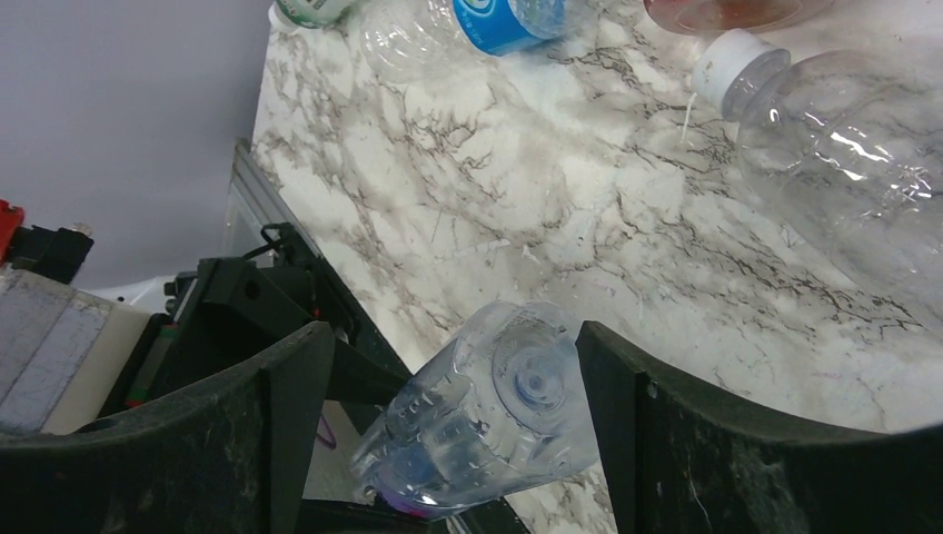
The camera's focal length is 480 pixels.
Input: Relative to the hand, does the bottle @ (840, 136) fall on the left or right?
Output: right
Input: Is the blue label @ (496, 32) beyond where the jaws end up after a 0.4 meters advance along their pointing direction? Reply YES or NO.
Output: NO
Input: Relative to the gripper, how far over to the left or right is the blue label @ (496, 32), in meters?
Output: right by 0.022 meters
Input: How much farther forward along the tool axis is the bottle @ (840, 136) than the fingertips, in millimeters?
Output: 92 millimeters
